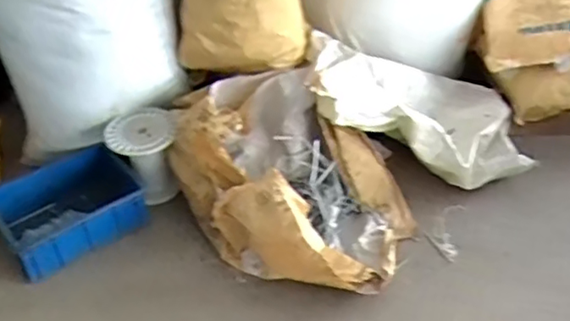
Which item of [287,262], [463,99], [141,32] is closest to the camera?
[287,262]

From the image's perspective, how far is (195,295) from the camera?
5.105ft

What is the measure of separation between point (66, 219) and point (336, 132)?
2.707 feet

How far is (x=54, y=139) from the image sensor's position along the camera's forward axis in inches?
72.46

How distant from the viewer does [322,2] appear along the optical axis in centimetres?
189.4

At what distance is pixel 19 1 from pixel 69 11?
0.124 meters

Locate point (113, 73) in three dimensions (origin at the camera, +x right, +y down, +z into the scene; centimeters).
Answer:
(-47.6, -24.1, 169.2)

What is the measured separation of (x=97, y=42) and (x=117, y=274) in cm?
61.1

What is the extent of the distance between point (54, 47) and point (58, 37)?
3.6cm

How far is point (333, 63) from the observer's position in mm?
1878

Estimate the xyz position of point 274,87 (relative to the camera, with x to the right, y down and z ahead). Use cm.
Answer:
(-2.9, -20.8, 175.4)

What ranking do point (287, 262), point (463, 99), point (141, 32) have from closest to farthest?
point (287, 262)
point (141, 32)
point (463, 99)

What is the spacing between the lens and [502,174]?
189.1cm

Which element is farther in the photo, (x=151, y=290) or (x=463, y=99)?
(x=463, y=99)

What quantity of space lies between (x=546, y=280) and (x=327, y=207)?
63.3 centimetres

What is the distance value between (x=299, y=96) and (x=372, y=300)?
0.570 meters

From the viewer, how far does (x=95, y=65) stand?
5.476 feet

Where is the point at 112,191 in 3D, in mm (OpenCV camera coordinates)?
(-501, 91, 1773)

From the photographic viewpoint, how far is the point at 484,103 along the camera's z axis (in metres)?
1.982

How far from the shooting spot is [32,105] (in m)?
1.814

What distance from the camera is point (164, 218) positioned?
1727mm

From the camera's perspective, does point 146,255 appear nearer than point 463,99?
Yes

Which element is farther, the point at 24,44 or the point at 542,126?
the point at 542,126
